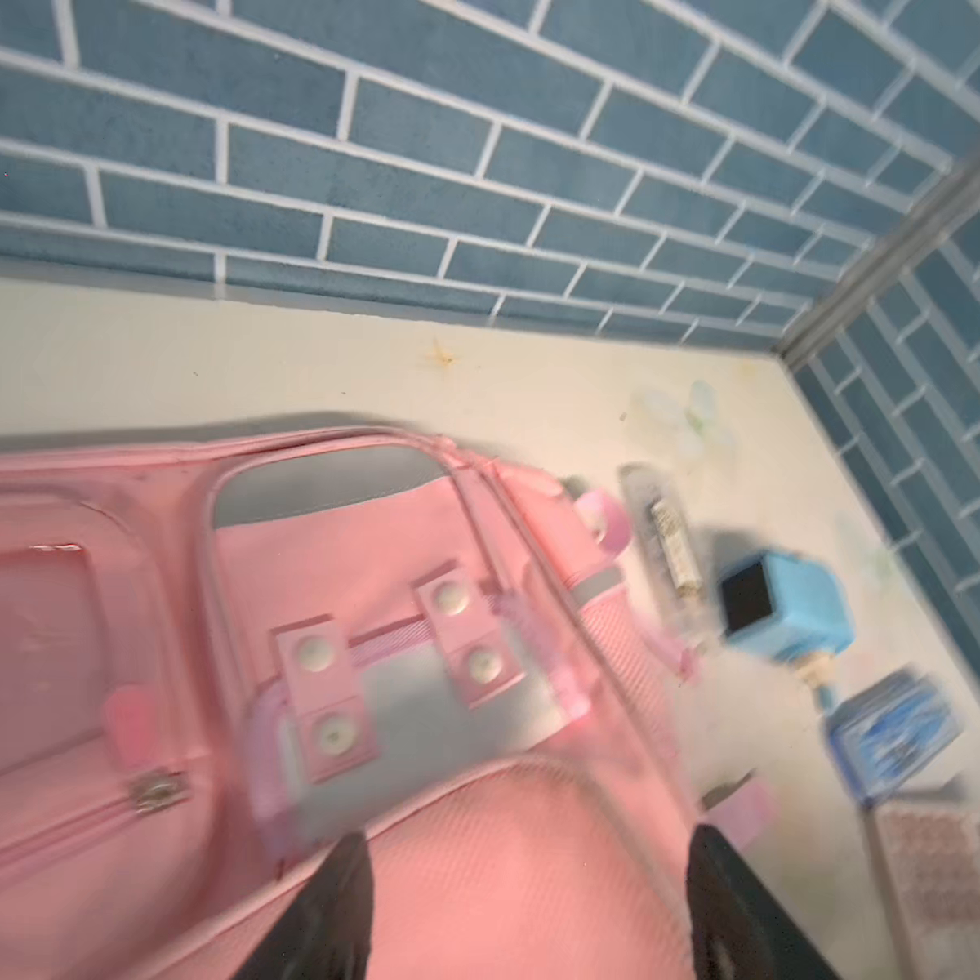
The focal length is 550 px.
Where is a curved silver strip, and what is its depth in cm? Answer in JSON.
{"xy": [315, 488], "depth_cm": 28.4}
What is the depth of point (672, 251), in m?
0.50
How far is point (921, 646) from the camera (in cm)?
53.0
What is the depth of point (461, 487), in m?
0.29
